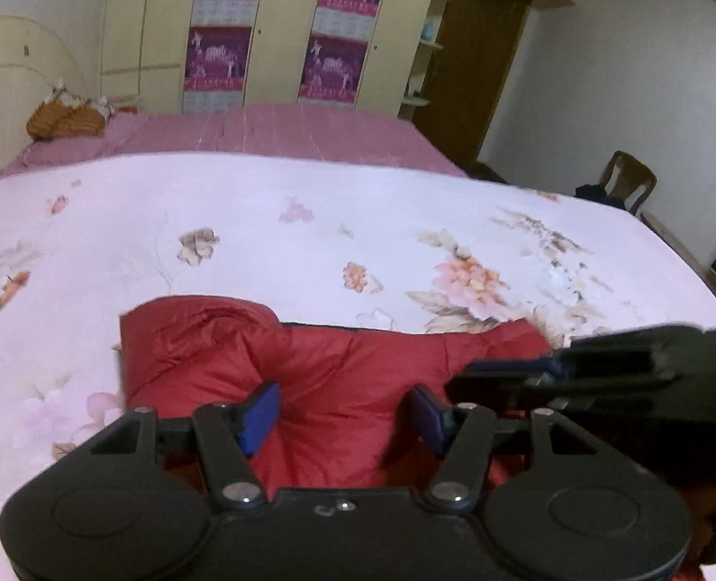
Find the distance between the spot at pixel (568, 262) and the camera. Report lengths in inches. about 17.2in
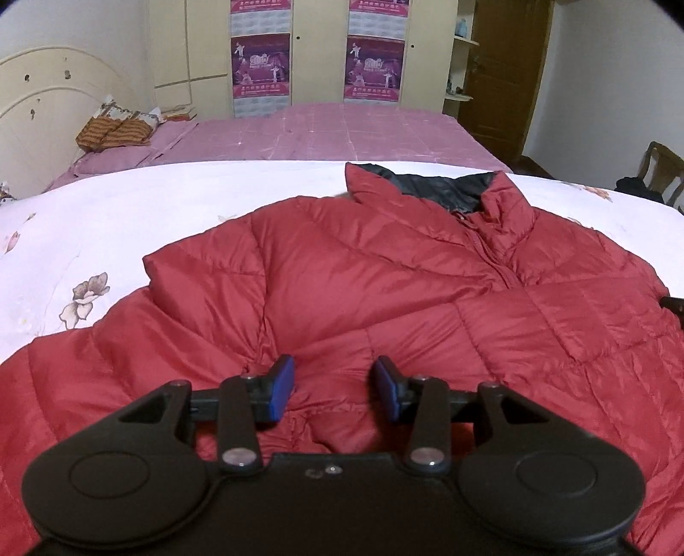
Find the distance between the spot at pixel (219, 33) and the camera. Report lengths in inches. about 53.3in
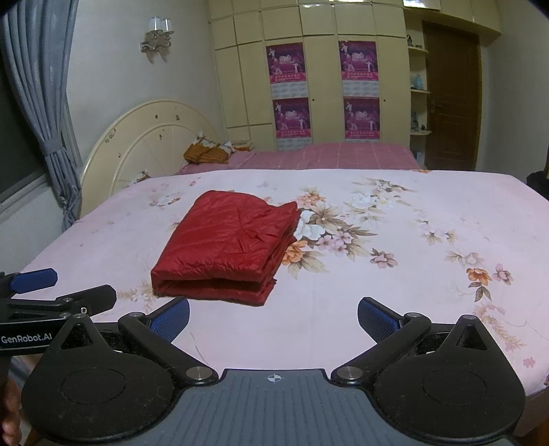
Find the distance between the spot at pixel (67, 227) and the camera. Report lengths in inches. about 36.9in
